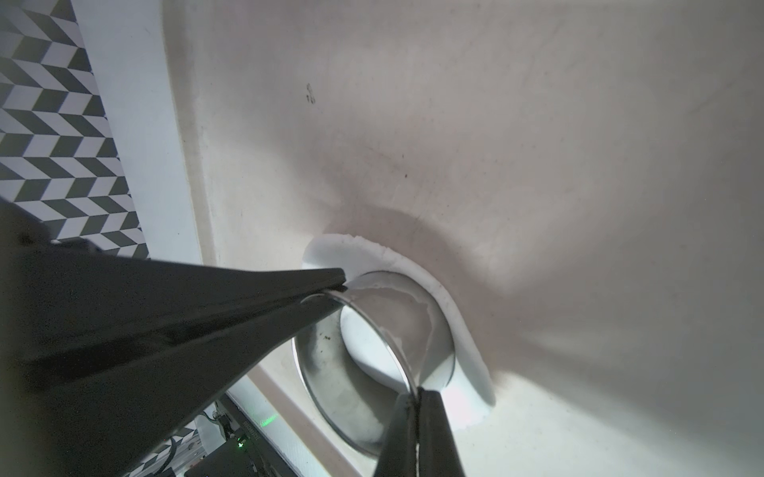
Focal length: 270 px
Q: The flattened white dough at (x=462, y=338): how do the jaws need to move on all three axes to get there (meters)? No need to be exact. Just the number. Use signs: + is right and down and forward.
A: (0.02, -0.01, 0.02)
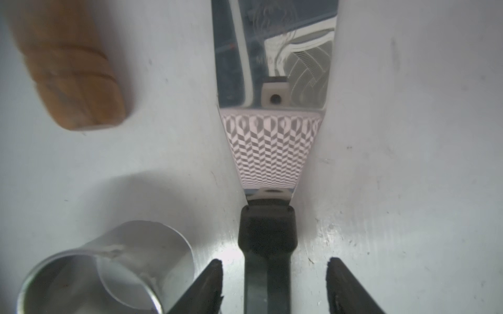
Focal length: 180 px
Q: The wooden rolling pin at (x=73, y=76): how do the jaws need to move on all three axes to get there (meters)? No need to be exact. Just the number. Positive means right and down and forward.
A: (-0.09, -0.08, 0.02)
